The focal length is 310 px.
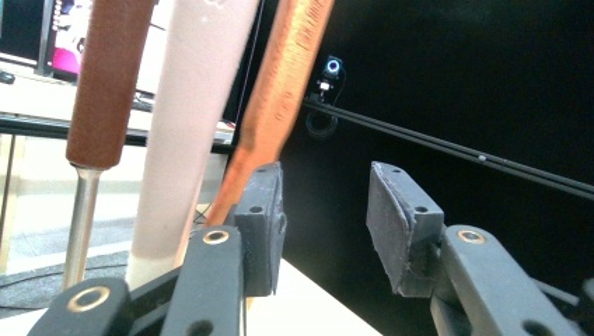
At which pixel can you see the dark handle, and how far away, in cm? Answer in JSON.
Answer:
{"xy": [108, 77], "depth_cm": 10.0}

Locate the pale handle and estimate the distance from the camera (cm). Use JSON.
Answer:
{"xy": [185, 132], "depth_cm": 8.6}

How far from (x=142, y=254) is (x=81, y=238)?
42 millimetres

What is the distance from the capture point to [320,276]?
1445 mm

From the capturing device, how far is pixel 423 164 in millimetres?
1170

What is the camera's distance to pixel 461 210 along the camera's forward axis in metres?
1.086

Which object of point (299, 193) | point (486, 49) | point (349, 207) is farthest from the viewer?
point (299, 193)

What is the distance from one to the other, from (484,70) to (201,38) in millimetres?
1223

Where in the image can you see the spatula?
[280,105]

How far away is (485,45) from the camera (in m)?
1.052

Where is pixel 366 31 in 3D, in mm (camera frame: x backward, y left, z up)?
(-1333, -302, 603)

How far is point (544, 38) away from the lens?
3.132 ft

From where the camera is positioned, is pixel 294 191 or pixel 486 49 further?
pixel 294 191

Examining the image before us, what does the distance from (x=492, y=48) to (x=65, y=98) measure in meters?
1.578

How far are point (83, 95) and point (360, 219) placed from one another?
1297mm

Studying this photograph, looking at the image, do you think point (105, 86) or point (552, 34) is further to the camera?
point (552, 34)

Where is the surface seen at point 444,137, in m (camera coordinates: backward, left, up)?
(-1.126, -0.547, 0.113)

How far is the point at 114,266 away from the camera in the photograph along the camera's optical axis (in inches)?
55.45

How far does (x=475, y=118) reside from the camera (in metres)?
1.065

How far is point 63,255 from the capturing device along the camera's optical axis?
1340mm
